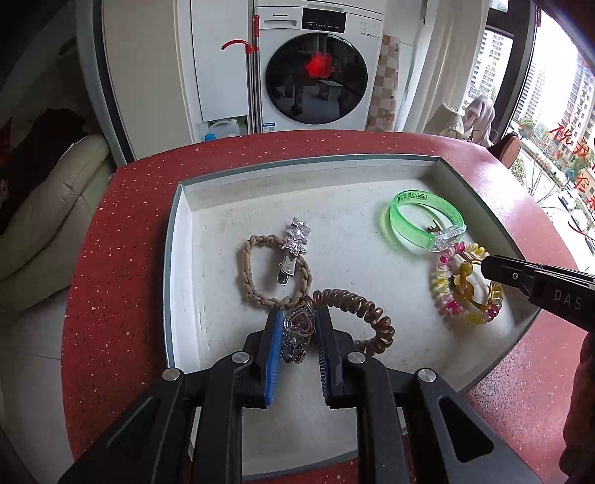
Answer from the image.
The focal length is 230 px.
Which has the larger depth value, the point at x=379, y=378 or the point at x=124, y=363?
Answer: point at x=124, y=363
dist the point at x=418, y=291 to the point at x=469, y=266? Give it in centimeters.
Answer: 5.7
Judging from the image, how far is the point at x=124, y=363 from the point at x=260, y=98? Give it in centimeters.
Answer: 96.0
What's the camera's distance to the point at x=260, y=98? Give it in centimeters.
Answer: 76.1
